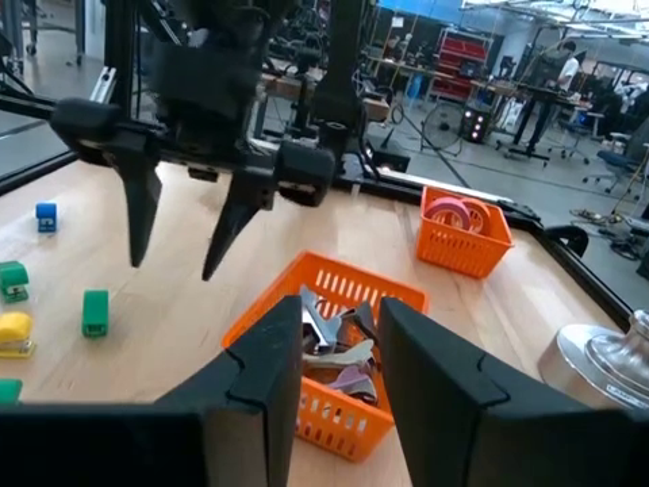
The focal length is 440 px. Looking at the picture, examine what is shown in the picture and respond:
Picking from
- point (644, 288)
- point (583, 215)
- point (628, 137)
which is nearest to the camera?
point (644, 288)

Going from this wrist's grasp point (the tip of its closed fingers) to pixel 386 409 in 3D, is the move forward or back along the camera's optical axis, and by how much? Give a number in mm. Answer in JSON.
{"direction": "forward", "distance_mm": 201}

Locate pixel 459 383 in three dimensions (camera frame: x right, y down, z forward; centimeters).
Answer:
(1.9, 2.0, 6.4)

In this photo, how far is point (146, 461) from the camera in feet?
0.11

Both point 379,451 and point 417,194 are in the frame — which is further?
point 417,194

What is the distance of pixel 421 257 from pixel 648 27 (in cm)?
422.0

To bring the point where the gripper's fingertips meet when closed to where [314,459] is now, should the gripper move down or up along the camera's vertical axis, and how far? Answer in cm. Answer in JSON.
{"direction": "down", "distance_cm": 11.1}

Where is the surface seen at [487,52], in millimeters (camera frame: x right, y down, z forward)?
(1397, -1645, 3806)

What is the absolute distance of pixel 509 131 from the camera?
4200 millimetres

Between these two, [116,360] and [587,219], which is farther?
[587,219]

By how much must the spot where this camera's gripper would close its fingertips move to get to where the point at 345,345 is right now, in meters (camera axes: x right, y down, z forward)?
(0.010, 0.059, 0.223)

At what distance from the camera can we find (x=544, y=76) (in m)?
3.86

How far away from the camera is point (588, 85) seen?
3.90 meters

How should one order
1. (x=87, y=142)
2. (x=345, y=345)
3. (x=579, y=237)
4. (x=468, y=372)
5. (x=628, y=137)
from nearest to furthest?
(x=468, y=372), (x=87, y=142), (x=345, y=345), (x=579, y=237), (x=628, y=137)

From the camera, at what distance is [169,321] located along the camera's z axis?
0.34m

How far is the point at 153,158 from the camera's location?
285 millimetres

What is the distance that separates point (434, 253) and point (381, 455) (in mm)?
312

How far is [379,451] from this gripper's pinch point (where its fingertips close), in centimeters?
20.6

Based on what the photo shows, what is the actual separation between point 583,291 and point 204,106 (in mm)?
548

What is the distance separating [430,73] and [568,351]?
3736 millimetres

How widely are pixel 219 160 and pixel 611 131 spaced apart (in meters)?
4.62

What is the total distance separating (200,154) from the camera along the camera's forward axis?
0.959 ft

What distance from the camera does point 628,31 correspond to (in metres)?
3.60

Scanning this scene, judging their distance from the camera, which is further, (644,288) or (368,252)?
(644,288)

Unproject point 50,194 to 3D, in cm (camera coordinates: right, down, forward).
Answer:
(-31.4, -5.6, 48.3)

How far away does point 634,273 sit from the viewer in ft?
10.58

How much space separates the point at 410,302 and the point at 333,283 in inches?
2.64
